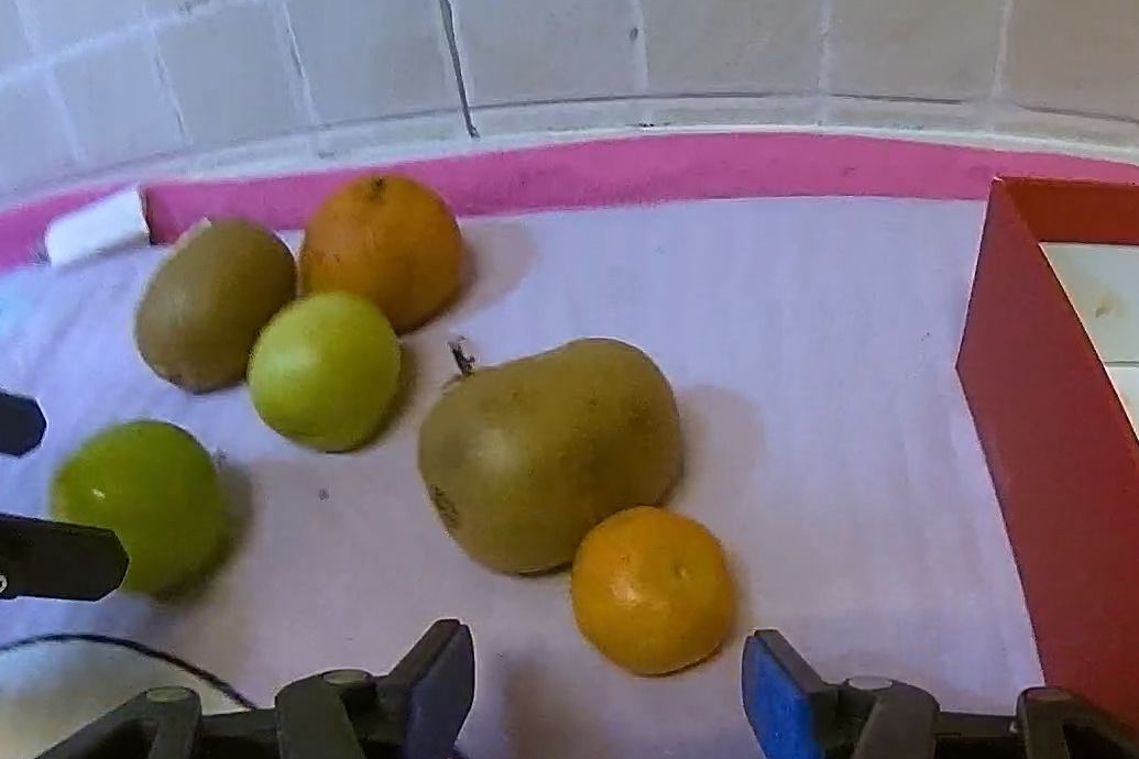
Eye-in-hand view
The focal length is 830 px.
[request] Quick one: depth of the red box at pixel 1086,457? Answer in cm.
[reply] 15.0 centimetres
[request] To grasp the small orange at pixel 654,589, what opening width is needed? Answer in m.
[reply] 0.036 metres
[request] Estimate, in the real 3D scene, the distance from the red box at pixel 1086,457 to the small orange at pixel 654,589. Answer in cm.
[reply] 9.6 centimetres
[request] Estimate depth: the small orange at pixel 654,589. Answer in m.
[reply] 0.175 metres
